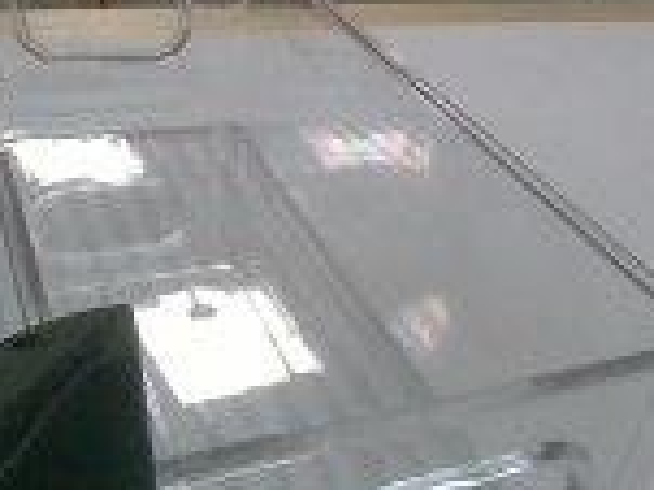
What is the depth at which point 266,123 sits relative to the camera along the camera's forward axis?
0.34 meters

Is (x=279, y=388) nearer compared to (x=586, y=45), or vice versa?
(x=279, y=388)

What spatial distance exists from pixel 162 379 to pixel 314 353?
0.04 metres

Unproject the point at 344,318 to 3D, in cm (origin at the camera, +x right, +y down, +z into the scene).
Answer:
(0.6, 2.1, 27.4)

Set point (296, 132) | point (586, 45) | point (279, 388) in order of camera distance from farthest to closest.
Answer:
point (586, 45) → point (296, 132) → point (279, 388)

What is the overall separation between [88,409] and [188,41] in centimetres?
28.5

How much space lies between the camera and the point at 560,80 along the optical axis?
46.8 cm

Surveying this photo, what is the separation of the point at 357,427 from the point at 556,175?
267 mm

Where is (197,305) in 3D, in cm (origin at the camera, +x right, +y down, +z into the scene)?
(-3.6, 1.8, 28.1)

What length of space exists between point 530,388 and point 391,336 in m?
0.13

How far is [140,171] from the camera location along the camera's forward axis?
0.34 m

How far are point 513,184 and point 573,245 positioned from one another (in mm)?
23

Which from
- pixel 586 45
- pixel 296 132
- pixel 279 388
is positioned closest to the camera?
pixel 279 388

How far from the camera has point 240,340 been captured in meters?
0.27

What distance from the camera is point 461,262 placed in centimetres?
22.1

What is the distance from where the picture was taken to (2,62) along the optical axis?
1.138 ft

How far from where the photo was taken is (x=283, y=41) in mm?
307

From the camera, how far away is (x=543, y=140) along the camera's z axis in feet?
1.31

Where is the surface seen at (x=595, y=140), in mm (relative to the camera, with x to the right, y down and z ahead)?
(119, -46, 404)

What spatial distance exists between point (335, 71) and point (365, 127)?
0.075 ft

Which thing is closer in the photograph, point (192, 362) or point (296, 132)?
point (192, 362)

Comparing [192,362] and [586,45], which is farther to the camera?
[586,45]

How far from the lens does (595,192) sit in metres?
0.36
